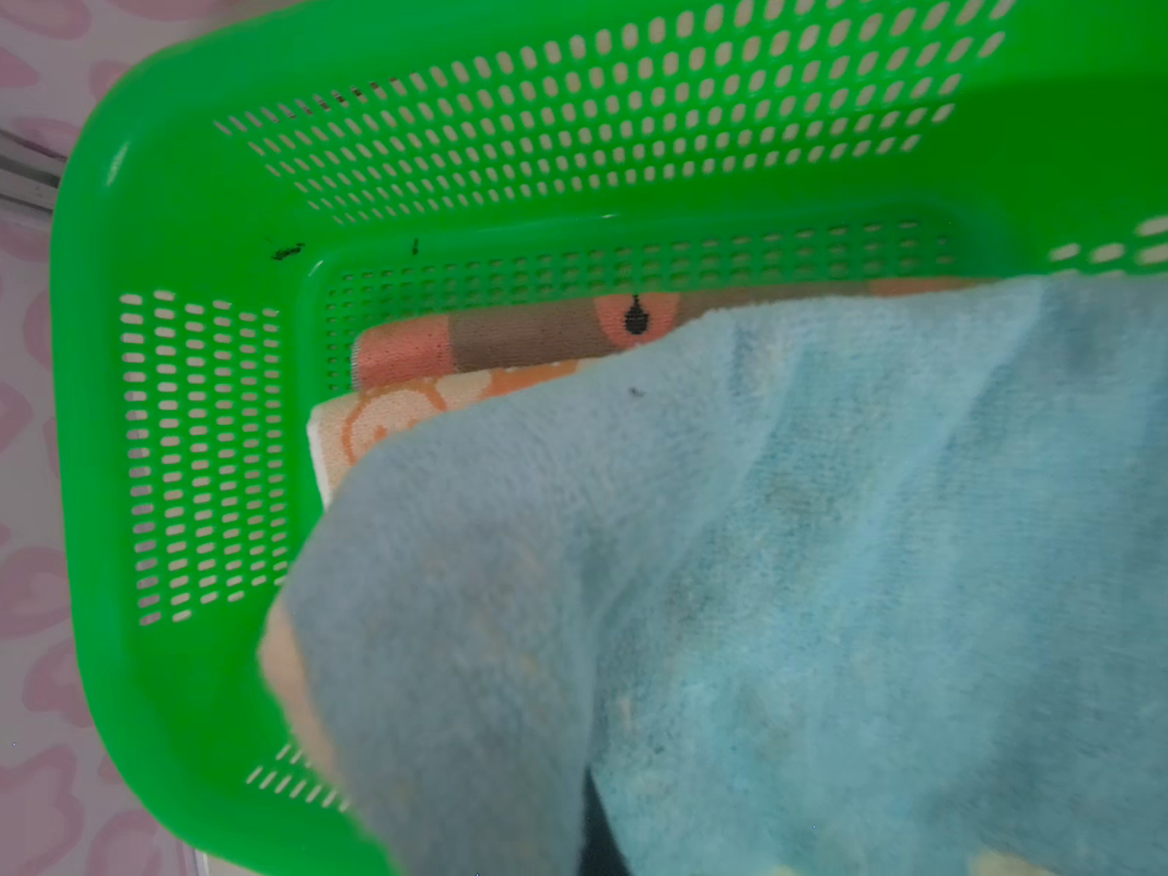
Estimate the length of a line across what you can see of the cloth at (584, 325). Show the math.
Real span ≈ 22.9 cm
Endpoints: (351, 359), (919, 278)
Apparent span = √((919 − 351)² + (359 − 278)²) = 574 px
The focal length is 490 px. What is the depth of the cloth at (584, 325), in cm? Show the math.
Distance = focal length × real span / apparent span = 490 × 22.9 / 574 = 19.5 cm
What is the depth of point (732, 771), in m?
0.118
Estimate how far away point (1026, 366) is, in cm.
12.1
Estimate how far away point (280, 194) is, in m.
0.212
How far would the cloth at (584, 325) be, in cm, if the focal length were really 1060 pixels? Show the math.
Distance = focal length × real span / apparent span = 1060 × 22.9 / 574 = 42.3 cm
